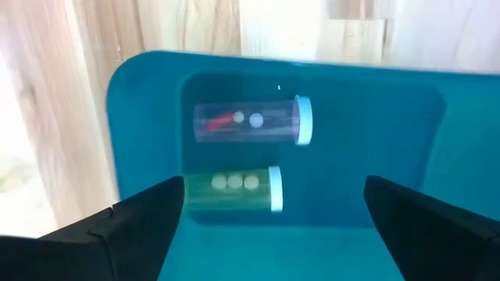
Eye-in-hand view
quick one: gripper goes right, does it move away from the green bottle?
[A] No [B] Yes
B

Which side should the gripper move toward to decrease its distance from the teal basket seen at (393, 113)?
[A] right [B] left
A

Does forward motion of 70mm put the gripper's fingertips on the near side of the point level with the green bottle?
[A] Yes [B] No
B

